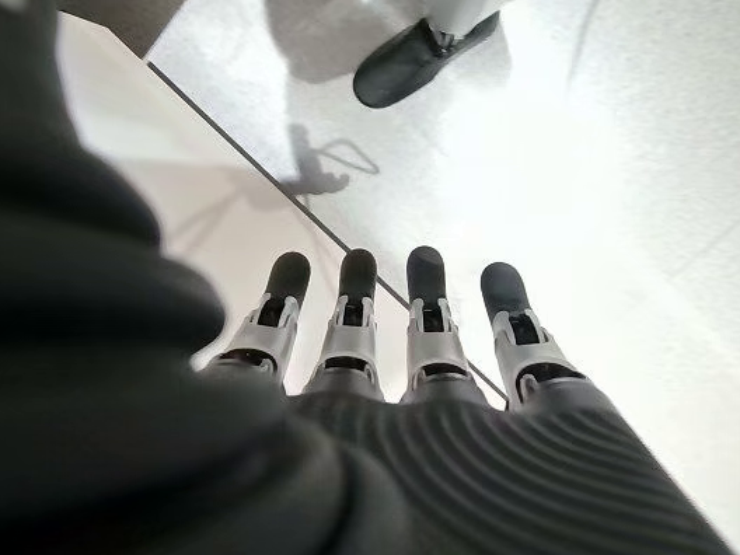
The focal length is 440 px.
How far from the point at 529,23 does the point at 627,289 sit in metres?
0.354

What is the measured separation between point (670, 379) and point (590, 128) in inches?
13.76

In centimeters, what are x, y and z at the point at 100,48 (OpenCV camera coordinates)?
(-25.6, -21.9, 41.2)

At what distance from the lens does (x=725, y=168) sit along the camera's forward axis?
549mm

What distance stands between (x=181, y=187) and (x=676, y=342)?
0.627 m

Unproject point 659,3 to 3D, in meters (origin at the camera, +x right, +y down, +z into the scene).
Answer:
(0.327, -0.312, 0.500)

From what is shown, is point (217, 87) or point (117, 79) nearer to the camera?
point (117, 79)

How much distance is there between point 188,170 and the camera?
35.9 cm

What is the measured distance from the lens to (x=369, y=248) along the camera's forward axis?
58.3 cm

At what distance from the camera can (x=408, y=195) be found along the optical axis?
0.566 m

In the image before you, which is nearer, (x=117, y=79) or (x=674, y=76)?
(x=117, y=79)

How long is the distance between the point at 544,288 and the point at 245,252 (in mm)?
419

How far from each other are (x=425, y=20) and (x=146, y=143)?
0.337 metres

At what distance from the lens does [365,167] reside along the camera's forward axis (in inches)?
22.01

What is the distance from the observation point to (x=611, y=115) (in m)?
0.535

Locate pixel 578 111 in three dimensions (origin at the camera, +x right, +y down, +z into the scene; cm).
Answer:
(25.1, -20.2, 53.5)

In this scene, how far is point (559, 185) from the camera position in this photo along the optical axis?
0.559 m

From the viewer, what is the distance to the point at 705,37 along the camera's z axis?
50.8 cm

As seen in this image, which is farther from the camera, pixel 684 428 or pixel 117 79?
pixel 684 428

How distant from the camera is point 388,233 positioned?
578 mm

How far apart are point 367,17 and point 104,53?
28.7cm
